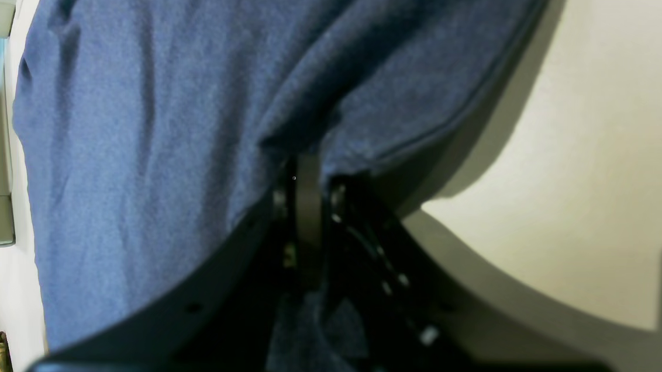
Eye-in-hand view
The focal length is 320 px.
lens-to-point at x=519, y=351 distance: 4.7cm
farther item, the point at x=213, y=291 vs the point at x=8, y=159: The point at x=8, y=159
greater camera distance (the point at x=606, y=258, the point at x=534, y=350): The point at x=606, y=258
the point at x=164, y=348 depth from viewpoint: 4.8cm
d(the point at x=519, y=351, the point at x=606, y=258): 5.8cm
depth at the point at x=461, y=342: 4.9cm
